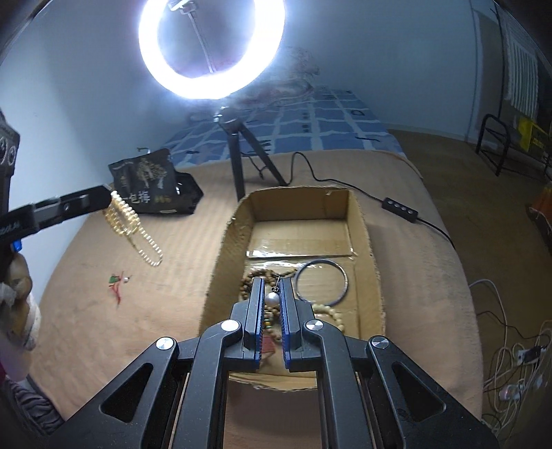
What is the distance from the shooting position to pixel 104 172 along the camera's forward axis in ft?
1.993

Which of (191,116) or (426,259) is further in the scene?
(191,116)

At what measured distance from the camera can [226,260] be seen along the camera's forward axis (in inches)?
10.47

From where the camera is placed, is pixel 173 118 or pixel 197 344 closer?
pixel 197 344

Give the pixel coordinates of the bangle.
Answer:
(323, 282)

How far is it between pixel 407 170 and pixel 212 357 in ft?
1.754

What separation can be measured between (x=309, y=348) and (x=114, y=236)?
21.56 inches

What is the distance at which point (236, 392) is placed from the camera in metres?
0.188

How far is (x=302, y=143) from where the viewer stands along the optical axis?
599 millimetres

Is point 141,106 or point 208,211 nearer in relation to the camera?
point 208,211

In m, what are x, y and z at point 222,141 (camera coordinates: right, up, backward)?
(-0.180, 0.321, -0.716)

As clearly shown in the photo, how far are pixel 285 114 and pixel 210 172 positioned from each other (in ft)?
1.709

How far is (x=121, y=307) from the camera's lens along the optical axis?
28.8 cm

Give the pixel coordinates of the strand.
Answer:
(133, 230)

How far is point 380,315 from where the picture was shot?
168mm

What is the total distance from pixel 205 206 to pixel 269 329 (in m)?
0.307

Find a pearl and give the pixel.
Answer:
[272, 299]

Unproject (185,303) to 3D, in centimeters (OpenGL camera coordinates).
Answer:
(-12.7, -10.8, -28.3)

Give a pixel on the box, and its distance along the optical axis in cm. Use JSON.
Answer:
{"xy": [366, 242], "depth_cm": 23.5}

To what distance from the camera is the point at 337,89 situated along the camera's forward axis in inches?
46.26

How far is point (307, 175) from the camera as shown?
45.3 centimetres
